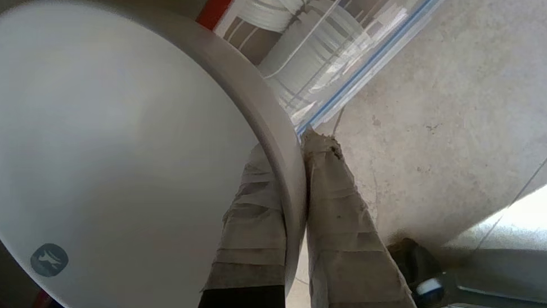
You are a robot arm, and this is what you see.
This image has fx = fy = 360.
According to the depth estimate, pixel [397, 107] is 625 mm from the camera.
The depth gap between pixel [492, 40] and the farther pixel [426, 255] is 142 mm.
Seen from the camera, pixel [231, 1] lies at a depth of 165 mm.
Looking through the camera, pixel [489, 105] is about 578 mm away.
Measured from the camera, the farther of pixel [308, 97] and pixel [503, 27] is pixel [503, 27].
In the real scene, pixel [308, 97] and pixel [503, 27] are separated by 360 mm, point to point.
